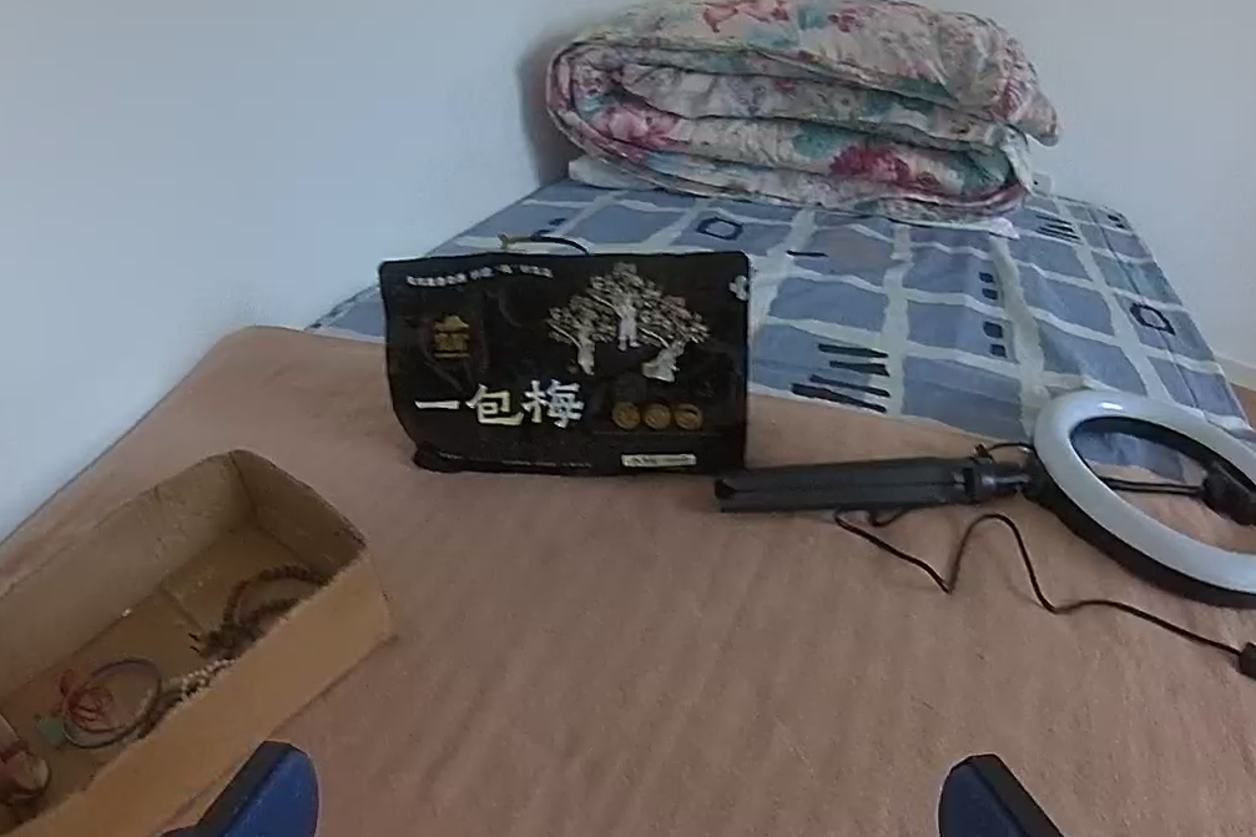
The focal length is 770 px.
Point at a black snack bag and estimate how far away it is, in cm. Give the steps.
Position in the image: (521, 361)
Edge pixels: (386, 361), (745, 363)
Size in the image = √((745 − 386)² + (363 − 361)²) = 359 px
Physical size ≈ 23.5 cm
Depth = focal length × physical size / size in the image = 770 × 23.5 / 359 = 50.4 cm
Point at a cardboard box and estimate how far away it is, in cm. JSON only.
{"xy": [147, 581], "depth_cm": 42.7}
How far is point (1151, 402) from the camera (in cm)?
55.6
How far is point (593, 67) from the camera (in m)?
1.00
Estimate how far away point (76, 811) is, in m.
0.26
